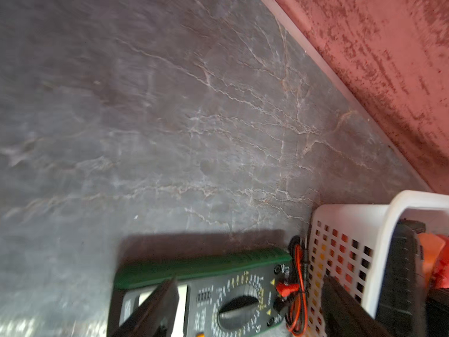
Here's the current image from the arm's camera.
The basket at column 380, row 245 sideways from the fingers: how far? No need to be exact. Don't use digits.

right ten centimetres

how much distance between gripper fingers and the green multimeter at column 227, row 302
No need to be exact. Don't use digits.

eleven centimetres

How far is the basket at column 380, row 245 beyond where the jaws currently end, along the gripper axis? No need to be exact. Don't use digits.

five centimetres

